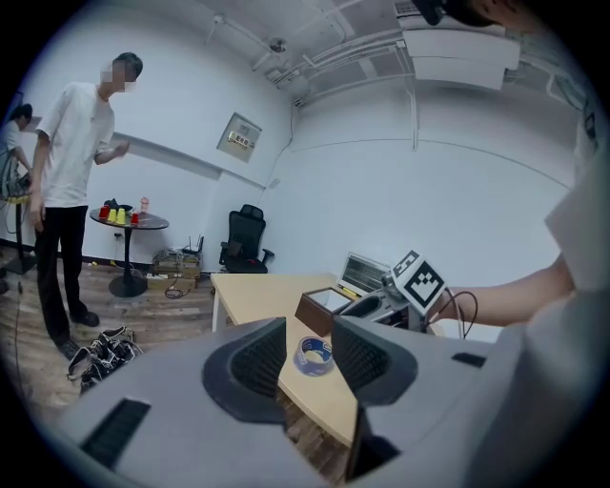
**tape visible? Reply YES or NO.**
YES

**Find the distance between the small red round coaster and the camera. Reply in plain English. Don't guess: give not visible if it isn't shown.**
not visible

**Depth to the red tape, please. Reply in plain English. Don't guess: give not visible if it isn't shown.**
not visible

